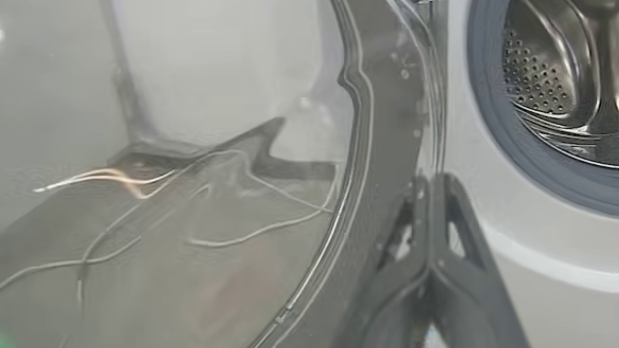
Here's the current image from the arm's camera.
### Tell me the distance from the camera to the spot at (494, 3). Use mm.
421 millimetres

### In this picture, how far from the camera is the spot at (589, 262) in mm?
496 millimetres

### Estimate the camera's range to the spot at (497, 104). Use mm.
462 millimetres

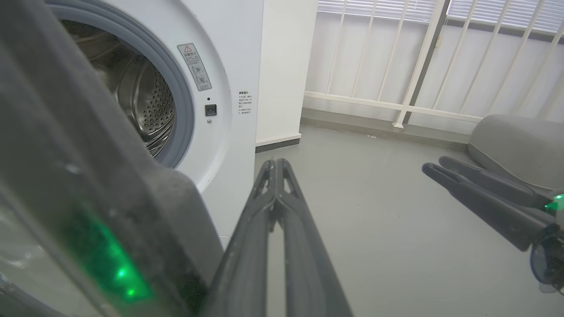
### Tell me the distance from the camera to the spot at (369, 247). Use mm.
774 millimetres

### In this picture, how far from the camera is the spot at (478, 55) in mm?
1369 millimetres

### Estimate the camera's range to the spot at (364, 189). Use mm.
1080 millimetres

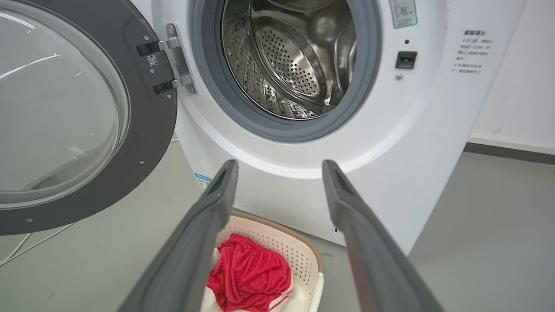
### Tell me the distance from the camera to the spot at (373, 249). Use mm.
69 millimetres

### In this picture, how far from the camera is the spot at (434, 154) in mm?
321 millimetres

### Estimate the camera's range to the spot at (410, 141). Use mm.
326 millimetres

